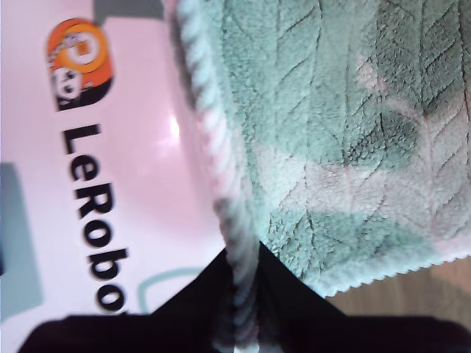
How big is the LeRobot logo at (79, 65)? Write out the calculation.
Real span ~ 4.8 cm
Edges: (70, 19), (87, 105)
Span in the image = sqrt((87 - 70)**2 + (105 - 19)**2) = 88 px
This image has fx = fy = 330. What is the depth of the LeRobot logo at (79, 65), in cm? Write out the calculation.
Depth = focal length * real span / span in the image = 330 * 4.8 / 88 = 18.0 cm
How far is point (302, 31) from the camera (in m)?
0.163
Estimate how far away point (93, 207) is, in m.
0.185
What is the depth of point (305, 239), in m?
0.160
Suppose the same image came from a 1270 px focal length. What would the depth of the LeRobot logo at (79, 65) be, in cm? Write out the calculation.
Depth = focal length * real span / span in the image = 1270 * 4.8 / 88 = 69.3 cm
